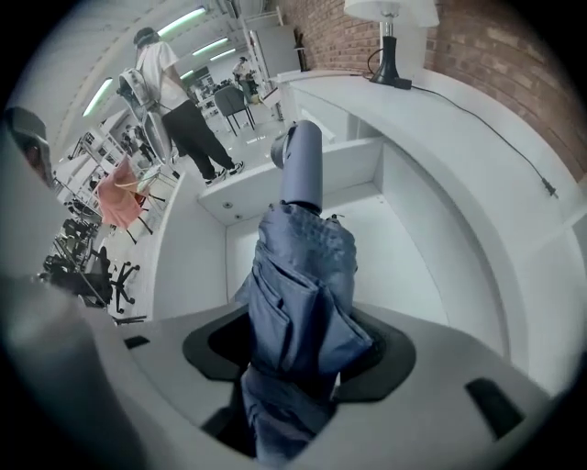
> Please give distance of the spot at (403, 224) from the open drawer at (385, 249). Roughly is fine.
Approx. 52 millimeters.
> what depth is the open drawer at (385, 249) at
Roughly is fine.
Approx. 171 millimeters.
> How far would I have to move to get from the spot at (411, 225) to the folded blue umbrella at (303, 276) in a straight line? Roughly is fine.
Approx. 184 millimeters.
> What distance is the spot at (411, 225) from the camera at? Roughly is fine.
Approx. 162 millimeters.
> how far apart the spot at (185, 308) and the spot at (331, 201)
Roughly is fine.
Approx. 244 millimeters.
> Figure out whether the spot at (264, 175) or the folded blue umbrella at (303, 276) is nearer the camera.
The folded blue umbrella at (303, 276).
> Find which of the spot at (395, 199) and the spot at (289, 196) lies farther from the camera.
The spot at (395, 199).
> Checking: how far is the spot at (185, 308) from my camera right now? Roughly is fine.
Approx. 113 millimeters.
